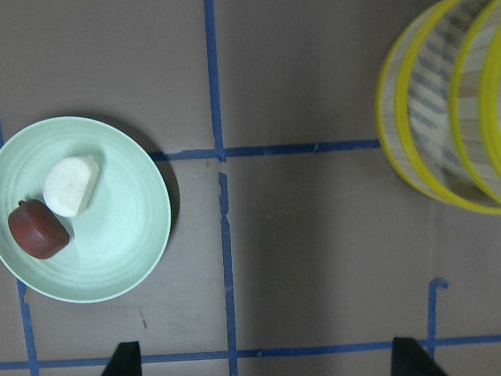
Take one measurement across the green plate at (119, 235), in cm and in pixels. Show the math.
Actual size ≈ 19.8 cm
Opposite edges: (26, 284), (125, 136)
Apparent size = √((125 − 26)² + (284 − 136)²) = 178 px
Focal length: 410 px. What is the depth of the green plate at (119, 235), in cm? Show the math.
Distance = focal length × actual size ÷ apparent size = 410 × 19.8 ÷ 178 = 45.6 cm
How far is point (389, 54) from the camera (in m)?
0.426
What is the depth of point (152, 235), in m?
0.459
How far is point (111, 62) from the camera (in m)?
0.439
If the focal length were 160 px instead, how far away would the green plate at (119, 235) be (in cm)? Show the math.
Distance = focal length × actual size ÷ apparent size = 160 × 19.8 ÷ 178 = 17.8 cm
